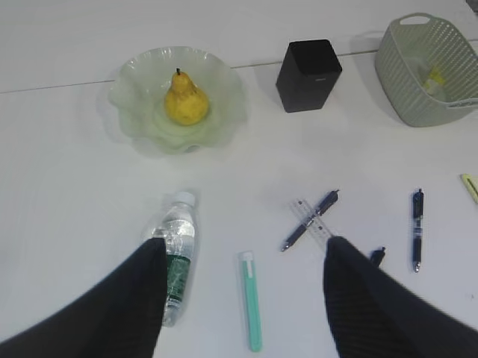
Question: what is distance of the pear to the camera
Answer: The scene depth at the pear is 58.6 centimetres.

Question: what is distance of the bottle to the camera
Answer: The scene depth at the bottle is 50.4 centimetres.

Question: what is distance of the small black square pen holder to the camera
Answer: The scene depth at the small black square pen holder is 60.0 centimetres.

